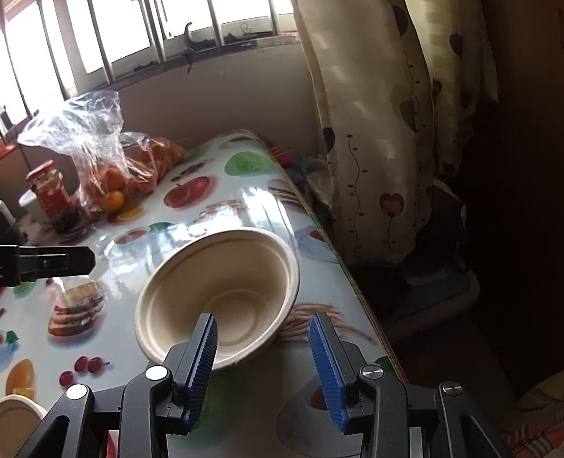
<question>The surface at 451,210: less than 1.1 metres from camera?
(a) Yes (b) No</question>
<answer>a</answer>
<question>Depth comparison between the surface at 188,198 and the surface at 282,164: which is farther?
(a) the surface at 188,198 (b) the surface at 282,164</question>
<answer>b</answer>
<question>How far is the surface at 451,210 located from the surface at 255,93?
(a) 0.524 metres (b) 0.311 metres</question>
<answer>a</answer>
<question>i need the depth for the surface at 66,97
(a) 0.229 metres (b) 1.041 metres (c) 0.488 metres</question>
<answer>c</answer>
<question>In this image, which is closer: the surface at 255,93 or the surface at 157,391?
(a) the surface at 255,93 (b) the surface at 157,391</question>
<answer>b</answer>
